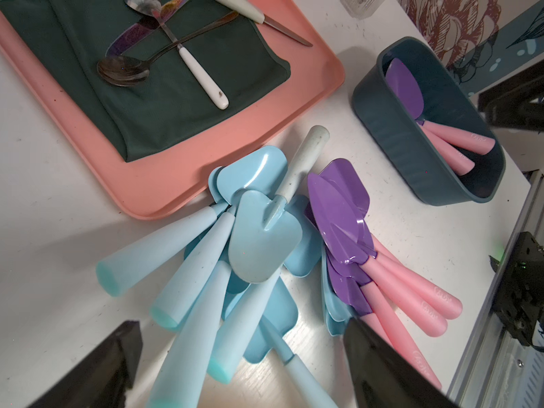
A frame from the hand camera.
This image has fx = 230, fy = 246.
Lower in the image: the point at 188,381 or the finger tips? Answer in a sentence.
The point at 188,381 is lower in the image.
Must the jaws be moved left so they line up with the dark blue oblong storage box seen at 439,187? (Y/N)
N
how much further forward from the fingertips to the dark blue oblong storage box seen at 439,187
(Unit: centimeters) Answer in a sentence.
Only counting the approach direction, the dark blue oblong storage box seen at 439,187 is forward of the fingertip plane by 23.4 centimeters.
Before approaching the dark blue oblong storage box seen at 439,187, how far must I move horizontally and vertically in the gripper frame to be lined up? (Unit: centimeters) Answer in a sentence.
To line the gripper up with the dark blue oblong storage box seen at 439,187 in its own frame, it should move 27.8 centimeters to the right and 4.6 centimeters down.
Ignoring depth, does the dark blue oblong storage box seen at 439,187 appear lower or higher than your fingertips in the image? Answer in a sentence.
The dark blue oblong storage box seen at 439,187 is higher in the image.
